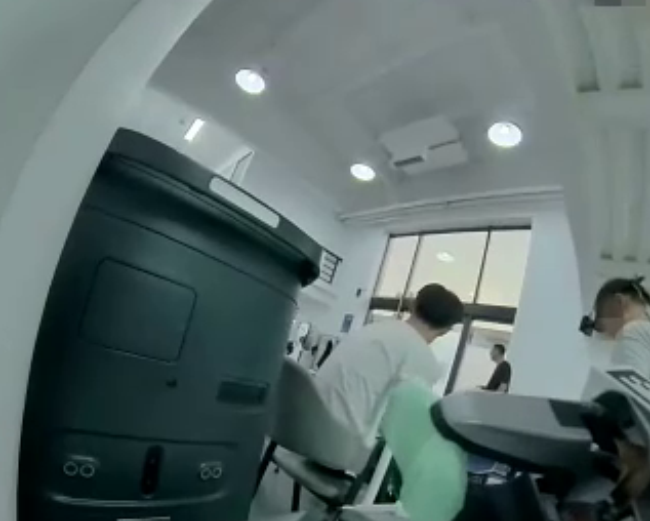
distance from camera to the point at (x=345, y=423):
77cm
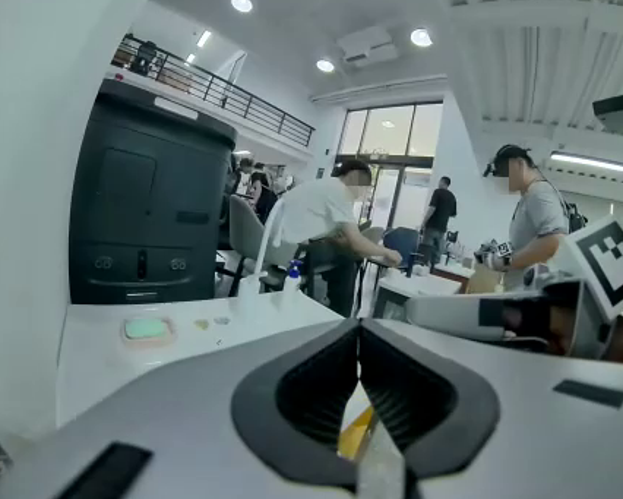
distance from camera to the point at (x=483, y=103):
188cm
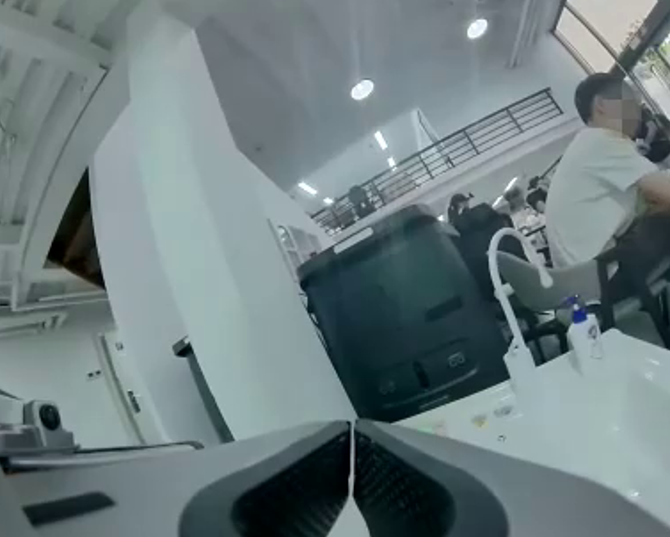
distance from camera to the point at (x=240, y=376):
56cm
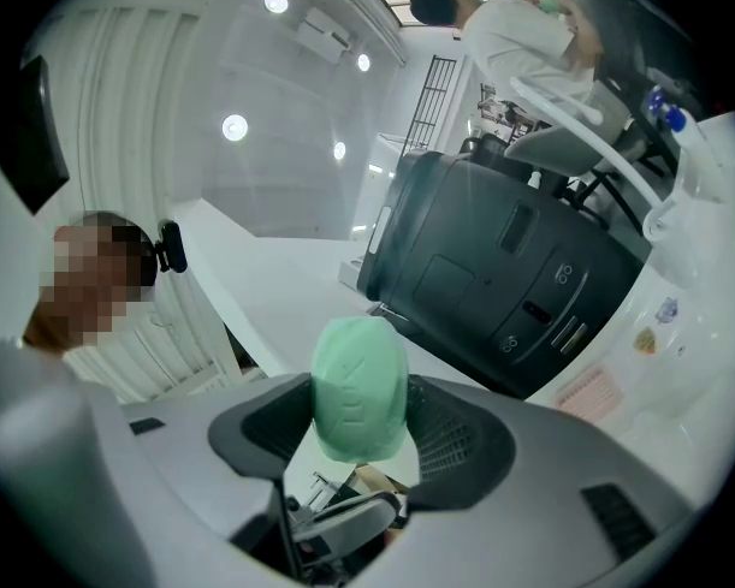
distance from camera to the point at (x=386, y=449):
8cm
